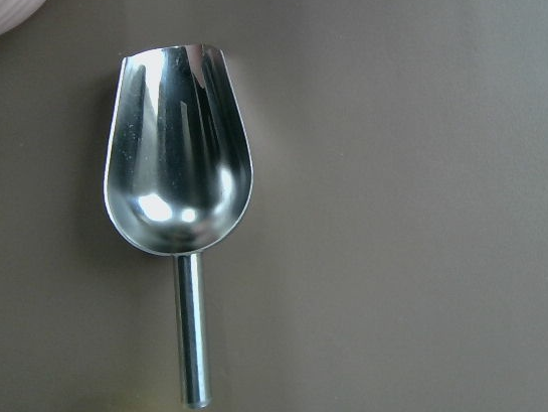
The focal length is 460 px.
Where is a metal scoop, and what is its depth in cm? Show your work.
Position in the image: (179, 160)
Edge pixels: (115, 226), (234, 226)
Size in the image = 234 - 115 = 119 px
Real size: about 7.6 cm
Distance from the camera = focal length * real size / size in the image = 460 * 7.6 / 119 = 29.4 cm
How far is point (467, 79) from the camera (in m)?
0.326
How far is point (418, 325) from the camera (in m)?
0.333
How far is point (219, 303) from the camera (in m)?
0.337
